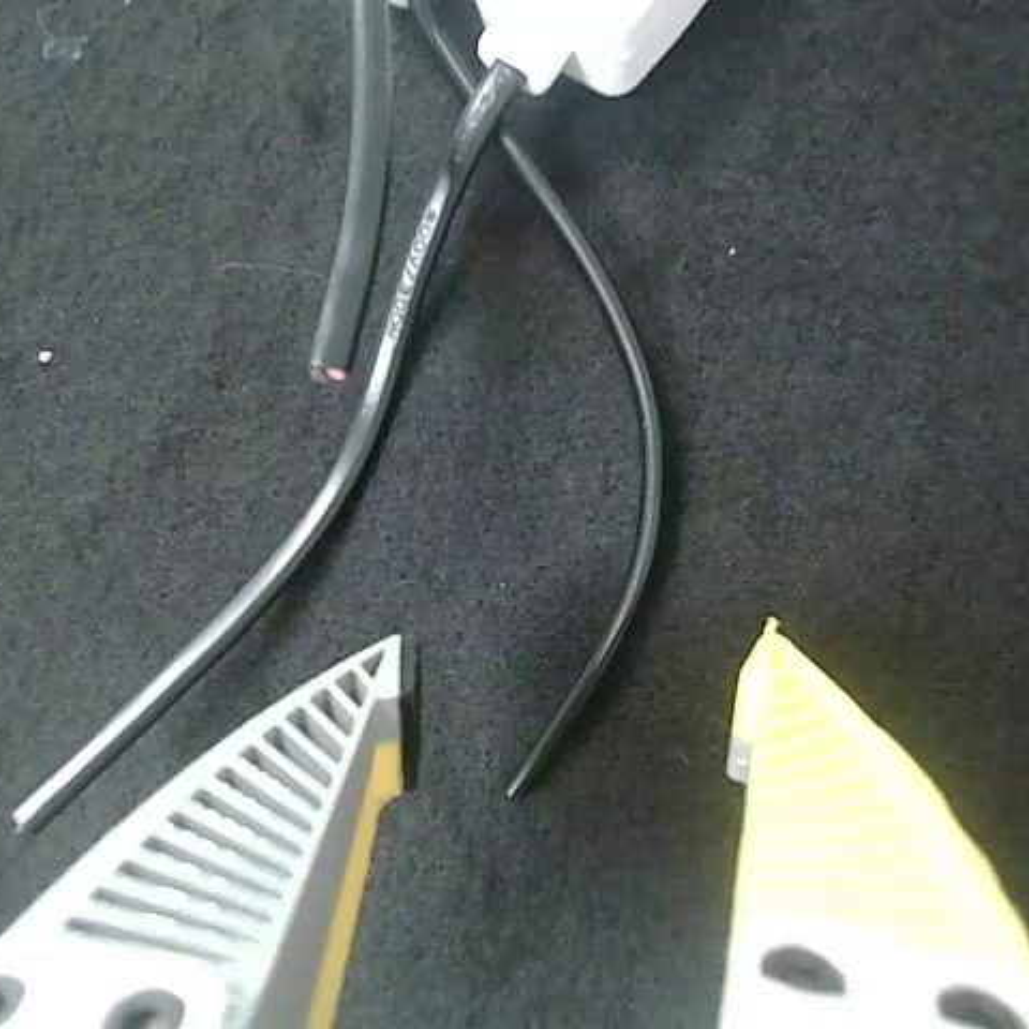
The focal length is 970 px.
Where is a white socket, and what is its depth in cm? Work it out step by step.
Pixel: (579, 33)
Edge pixels: (479, 49), (672, 49)
Size in pixels = 672 - 479 = 193 px
Actual size ≈ 2.7 cm
Distance = focal length × actual size / size in pixels = 970 × 2.7 / 193 = 13.6 cm
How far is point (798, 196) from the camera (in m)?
0.14
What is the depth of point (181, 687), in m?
0.15
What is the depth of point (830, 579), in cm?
13.5
